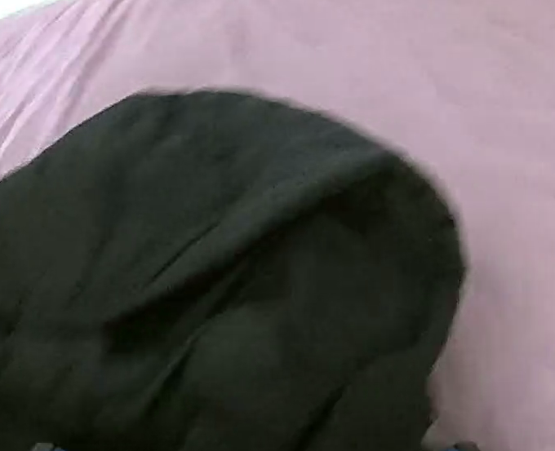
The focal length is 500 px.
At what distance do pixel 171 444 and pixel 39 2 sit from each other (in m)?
1.309

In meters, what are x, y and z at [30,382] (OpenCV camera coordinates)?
(-0.129, 0.079, 0.232)

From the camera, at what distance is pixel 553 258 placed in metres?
0.272

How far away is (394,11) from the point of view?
1.732 ft

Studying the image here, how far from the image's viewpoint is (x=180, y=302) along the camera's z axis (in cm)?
25.4

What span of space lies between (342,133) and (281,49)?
27.2cm

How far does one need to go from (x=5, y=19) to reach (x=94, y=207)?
942mm

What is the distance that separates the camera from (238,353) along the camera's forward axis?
0.192 meters

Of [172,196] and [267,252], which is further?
[172,196]

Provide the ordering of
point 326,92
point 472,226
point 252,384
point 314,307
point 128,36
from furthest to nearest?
point 128,36 → point 326,92 → point 472,226 → point 314,307 → point 252,384

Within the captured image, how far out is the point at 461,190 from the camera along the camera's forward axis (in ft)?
1.078

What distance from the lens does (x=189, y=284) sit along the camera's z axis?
0.254 metres

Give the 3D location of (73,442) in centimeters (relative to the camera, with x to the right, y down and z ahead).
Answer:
(-10.0, 10.4, 21.6)

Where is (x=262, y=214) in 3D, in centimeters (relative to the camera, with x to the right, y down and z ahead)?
(-0.7, -0.6, 24.8)

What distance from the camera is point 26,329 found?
262 millimetres

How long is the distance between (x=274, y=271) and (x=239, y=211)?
4.4 centimetres

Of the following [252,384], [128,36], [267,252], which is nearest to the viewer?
[252,384]

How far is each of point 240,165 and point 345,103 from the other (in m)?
0.149

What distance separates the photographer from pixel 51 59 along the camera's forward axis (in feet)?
2.277

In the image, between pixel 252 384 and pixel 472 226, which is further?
pixel 472 226

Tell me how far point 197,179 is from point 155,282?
85 millimetres

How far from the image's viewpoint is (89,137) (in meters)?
0.373

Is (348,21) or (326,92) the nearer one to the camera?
(326,92)
